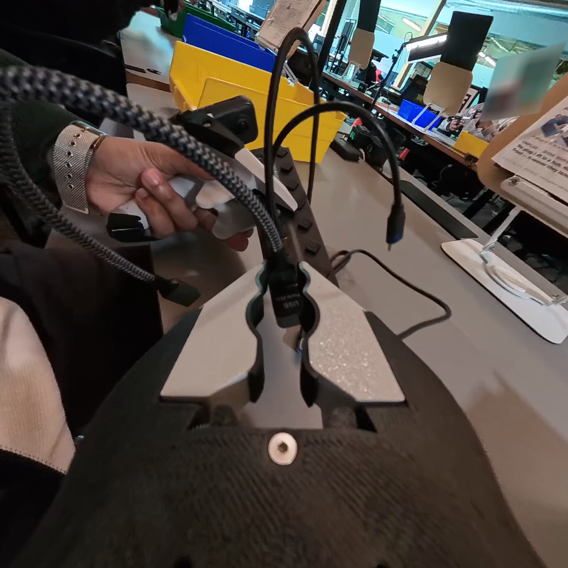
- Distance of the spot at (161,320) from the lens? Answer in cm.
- roughly 19.3 cm
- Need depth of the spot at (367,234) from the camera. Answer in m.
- roughly 0.401 m
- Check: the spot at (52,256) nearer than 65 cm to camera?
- yep
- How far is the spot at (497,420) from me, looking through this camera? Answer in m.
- roughly 0.231 m
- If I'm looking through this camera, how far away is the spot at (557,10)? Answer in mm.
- roughly 4244 mm
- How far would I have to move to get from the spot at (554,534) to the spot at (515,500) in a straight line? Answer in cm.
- roughly 2.9 cm
